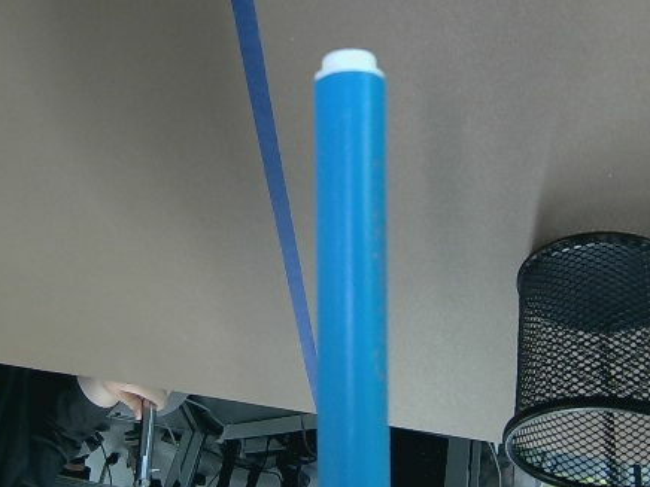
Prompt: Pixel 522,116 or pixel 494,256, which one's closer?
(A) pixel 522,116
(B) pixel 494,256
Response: (A) pixel 522,116

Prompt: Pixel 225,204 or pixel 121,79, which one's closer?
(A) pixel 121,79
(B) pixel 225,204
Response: (A) pixel 121,79

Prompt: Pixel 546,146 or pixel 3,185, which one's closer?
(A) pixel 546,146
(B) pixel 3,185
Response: (A) pixel 546,146

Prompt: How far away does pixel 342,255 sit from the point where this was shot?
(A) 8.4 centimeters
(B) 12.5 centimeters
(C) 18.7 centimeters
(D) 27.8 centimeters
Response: (B) 12.5 centimeters

